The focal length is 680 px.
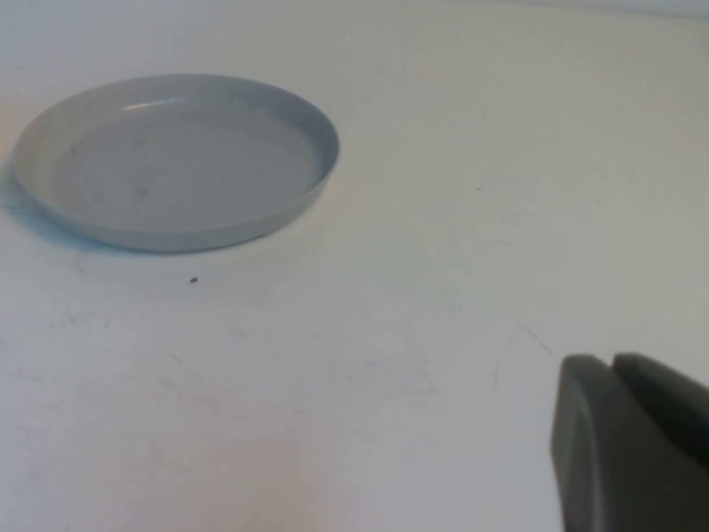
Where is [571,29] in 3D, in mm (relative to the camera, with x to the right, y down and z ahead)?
(228, -247, 724)

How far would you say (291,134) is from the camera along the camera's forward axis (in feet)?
1.569

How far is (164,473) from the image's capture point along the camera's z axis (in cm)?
26.4

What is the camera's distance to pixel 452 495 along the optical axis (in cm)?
27.0

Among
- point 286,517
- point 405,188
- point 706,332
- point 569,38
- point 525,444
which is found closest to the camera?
point 286,517

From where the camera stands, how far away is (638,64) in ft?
2.180

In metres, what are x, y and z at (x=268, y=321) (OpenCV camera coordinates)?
(-0.043, 0.027, 0.335)

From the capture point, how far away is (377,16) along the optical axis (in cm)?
69.7

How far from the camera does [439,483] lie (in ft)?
0.898

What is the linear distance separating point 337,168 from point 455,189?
0.080 meters

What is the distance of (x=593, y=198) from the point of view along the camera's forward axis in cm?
45.8

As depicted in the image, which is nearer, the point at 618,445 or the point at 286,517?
the point at 618,445

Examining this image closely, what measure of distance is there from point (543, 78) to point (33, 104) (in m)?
0.419

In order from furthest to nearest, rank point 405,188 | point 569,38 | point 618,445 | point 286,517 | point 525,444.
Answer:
point 569,38 > point 405,188 > point 525,444 > point 286,517 > point 618,445

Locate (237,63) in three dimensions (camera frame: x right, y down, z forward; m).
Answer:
(-0.097, -0.169, 0.570)

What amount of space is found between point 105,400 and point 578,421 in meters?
0.232

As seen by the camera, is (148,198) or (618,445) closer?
(618,445)

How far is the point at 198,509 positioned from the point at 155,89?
33.3 cm

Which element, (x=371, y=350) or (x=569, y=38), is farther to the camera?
(x=569, y=38)

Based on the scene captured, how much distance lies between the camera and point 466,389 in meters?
0.315

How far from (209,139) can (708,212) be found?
33.8 centimetres

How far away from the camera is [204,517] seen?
0.825 feet

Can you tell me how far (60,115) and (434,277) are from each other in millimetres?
261
